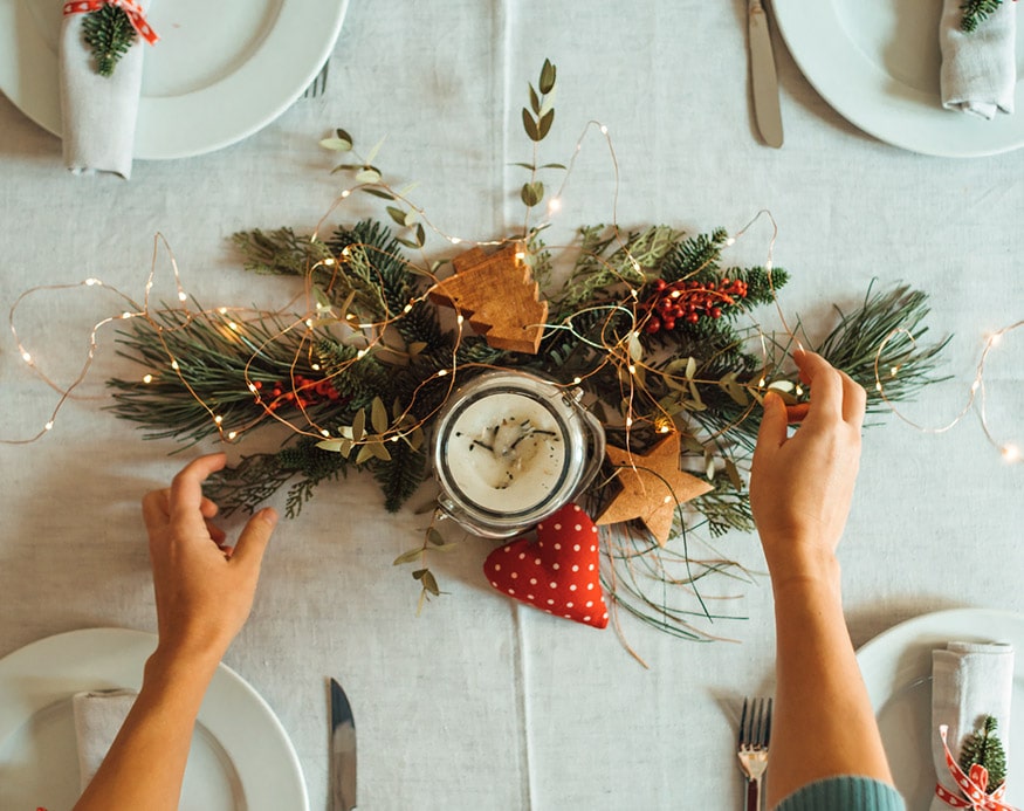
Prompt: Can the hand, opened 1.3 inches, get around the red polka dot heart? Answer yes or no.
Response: No.

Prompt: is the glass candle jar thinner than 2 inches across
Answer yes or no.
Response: No.

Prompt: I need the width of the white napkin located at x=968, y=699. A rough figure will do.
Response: From the image, the width of the white napkin located at x=968, y=699 is estimated at 2 inches.

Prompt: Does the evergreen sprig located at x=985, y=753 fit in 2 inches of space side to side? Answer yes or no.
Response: Yes.

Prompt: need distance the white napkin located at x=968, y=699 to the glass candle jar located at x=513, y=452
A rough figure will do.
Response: Between the white napkin located at x=968, y=699 and the glass candle jar located at x=513, y=452, the distance is 15 inches.

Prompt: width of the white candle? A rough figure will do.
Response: The white candle is approximately 3 inches in width.

